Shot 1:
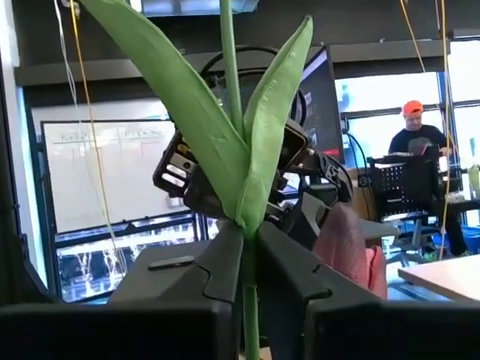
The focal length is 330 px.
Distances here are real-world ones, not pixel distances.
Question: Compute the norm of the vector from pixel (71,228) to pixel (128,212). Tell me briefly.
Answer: ~0.45 metres

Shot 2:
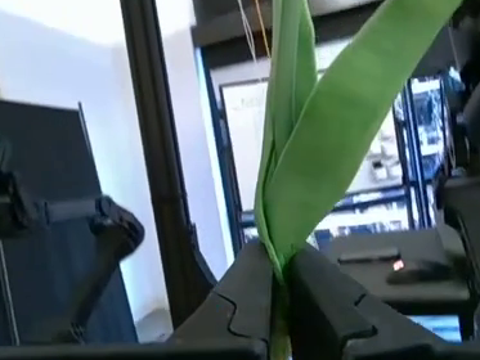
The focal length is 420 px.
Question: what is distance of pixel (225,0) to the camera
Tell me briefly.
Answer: Its depth is about 3.28 metres.

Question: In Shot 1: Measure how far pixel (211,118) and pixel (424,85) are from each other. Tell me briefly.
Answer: roughly 4.37 metres

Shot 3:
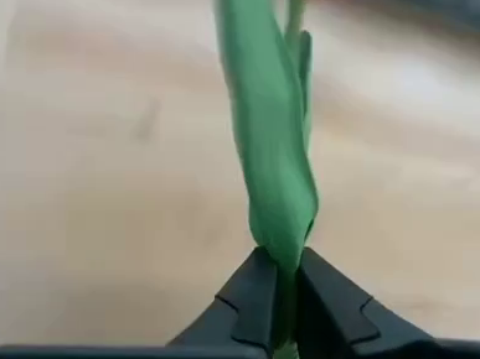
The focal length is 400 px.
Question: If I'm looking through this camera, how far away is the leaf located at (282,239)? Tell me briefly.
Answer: Roughly 0.09 metres from the viewpoint.

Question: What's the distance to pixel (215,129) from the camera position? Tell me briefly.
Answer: Close to 0.20 metres.

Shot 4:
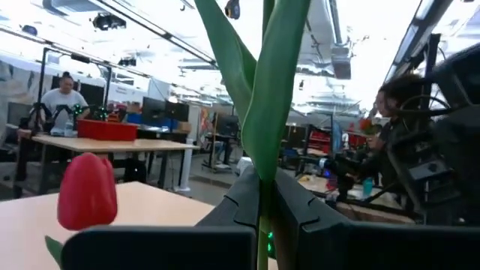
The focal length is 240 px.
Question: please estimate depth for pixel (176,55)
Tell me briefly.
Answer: About 5.32 metres.

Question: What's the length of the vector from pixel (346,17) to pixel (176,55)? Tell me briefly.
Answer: They're about 3.61 metres apart.

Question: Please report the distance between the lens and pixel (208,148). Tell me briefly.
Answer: 5.55 metres or so.

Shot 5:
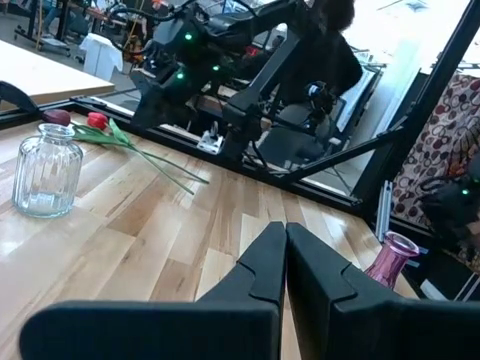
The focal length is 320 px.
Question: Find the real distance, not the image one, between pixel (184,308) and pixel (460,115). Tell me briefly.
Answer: Around 4.33 metres, point to point.

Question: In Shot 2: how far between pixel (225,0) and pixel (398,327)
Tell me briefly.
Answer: It comes to 3.52 metres.

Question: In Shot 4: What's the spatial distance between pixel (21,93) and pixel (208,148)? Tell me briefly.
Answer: Straight line: 3.44 metres.

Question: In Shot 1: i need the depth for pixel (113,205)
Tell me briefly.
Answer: About 2.61 metres from the camera.

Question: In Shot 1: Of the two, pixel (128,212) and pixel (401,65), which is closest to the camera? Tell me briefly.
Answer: Looks like pixel (128,212).

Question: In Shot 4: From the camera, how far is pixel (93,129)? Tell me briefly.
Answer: 2.77 metres from the camera.

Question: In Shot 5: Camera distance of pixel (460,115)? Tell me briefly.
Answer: I'd estimate 3.49 metres.

